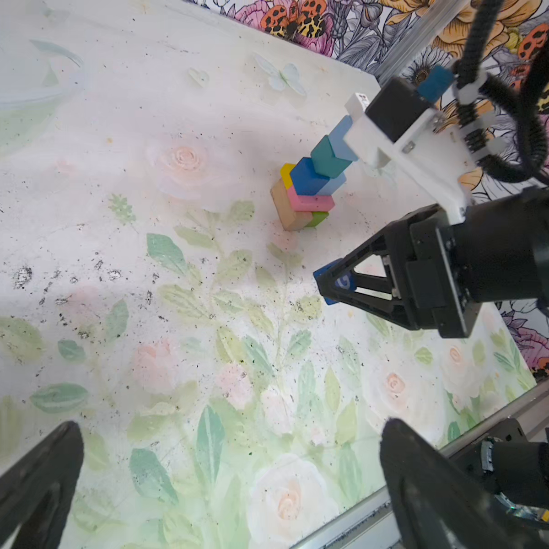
The axial distance from the jaws to the teal cube at (328, 164) is 29 centimetres.
Aiming the tool tip at the teal cube at (328, 164) without moving forward requires 11 centimetres to the right and 3 centimetres up.
